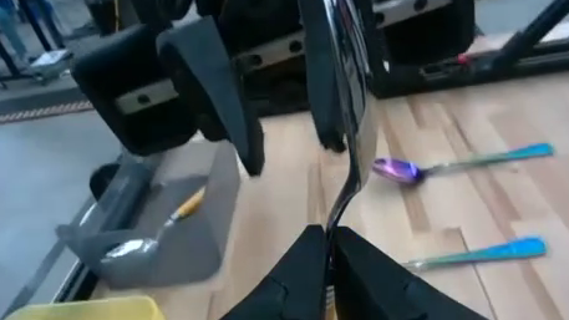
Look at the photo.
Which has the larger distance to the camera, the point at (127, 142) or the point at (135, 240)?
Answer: point at (135, 240)
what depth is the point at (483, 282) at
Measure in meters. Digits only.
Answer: 0.318
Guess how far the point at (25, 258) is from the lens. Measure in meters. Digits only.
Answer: 1.824
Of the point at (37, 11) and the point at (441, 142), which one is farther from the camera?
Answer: point at (37, 11)
